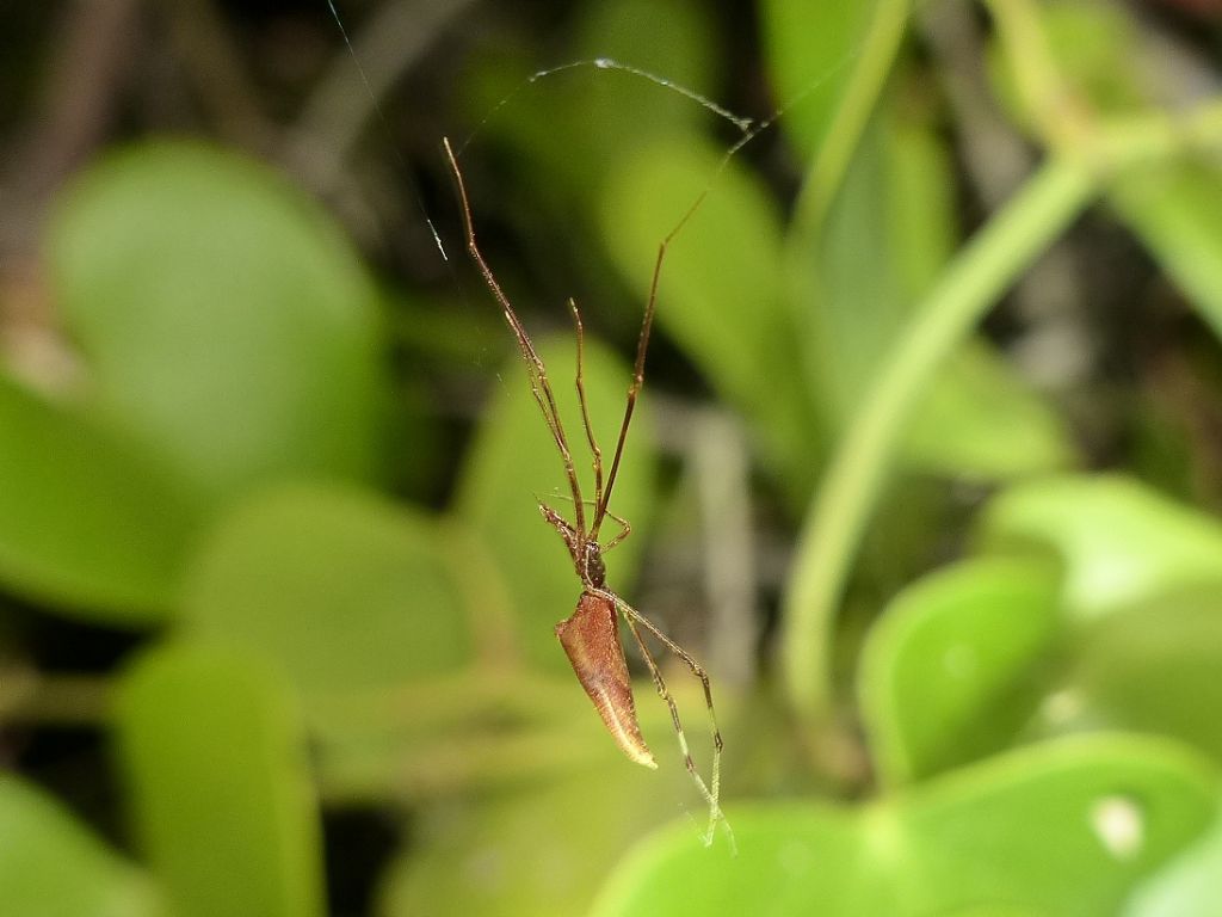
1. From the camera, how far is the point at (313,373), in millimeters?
79 mm
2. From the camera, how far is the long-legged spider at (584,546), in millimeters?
59 mm
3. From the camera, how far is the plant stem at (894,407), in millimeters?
67 mm
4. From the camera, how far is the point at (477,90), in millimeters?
94 mm
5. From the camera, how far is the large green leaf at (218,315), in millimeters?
77 mm
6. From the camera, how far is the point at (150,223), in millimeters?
77 mm
